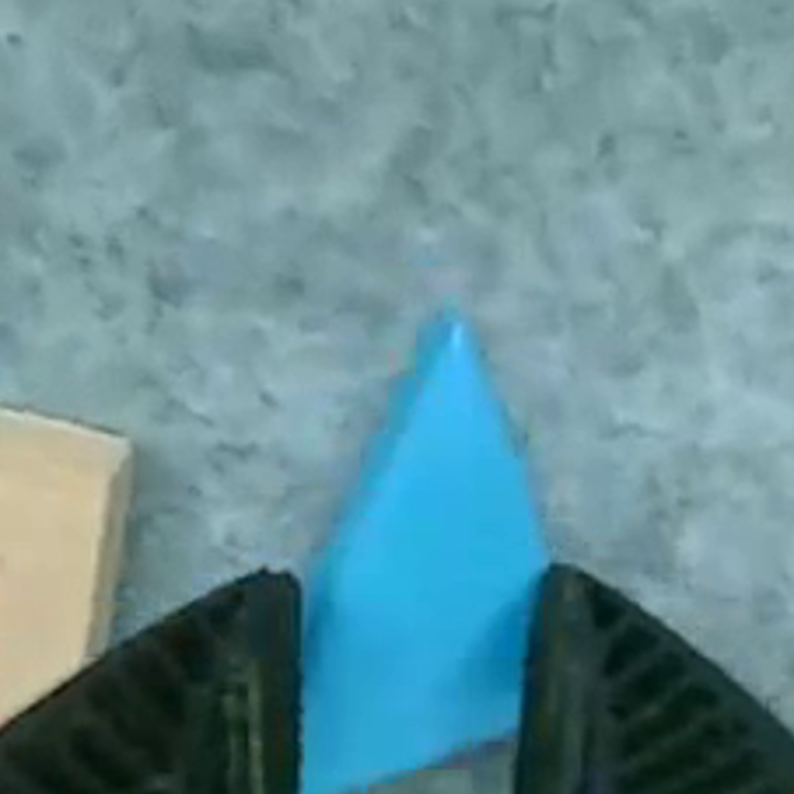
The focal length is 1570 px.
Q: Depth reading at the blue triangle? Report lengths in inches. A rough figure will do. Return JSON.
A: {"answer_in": 5}
